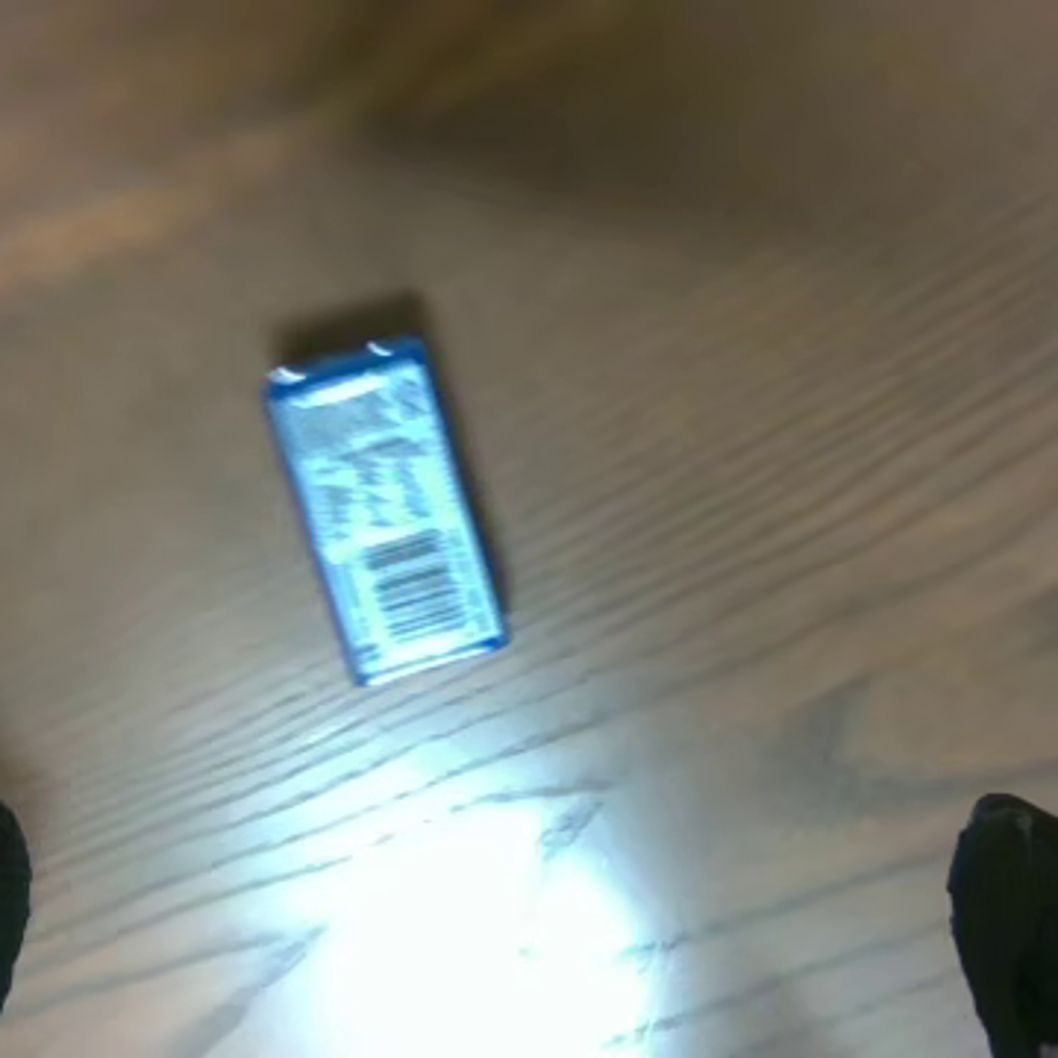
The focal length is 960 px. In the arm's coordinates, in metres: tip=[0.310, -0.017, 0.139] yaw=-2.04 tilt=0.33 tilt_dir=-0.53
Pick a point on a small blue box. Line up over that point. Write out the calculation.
Small blue box: at (360, 421)
Spot straight below the gripper: (475, 621)
Error right in the picture: about -0.027 m
Error up in the picture: about 0.046 m
Picture right, in the arm's axes = (cos(yaw), sin(yaw)) = (cos(-2.04), sin(-2.04)) = (-0.452, -0.892)
Picture up, in the arm's axes = (-sin(yaw), cos(yaw)) = (0.892, -0.452)
Move = error right * picture right + error up * picture up = -0.027 * (-0.452, -0.892) + 0.046 * (0.892, -0.452) = (0.053, 0.003) m
Goal = tip + move = (0.310, -0.017) + (0.053, 0.003) = (0.363, -0.014) m
Distance to move = sqrt(0.053^2 + 0.003^2) = 0.053 m
Lined up to begin with (within 0.02 m)? 0.053 >= 0.02, so no
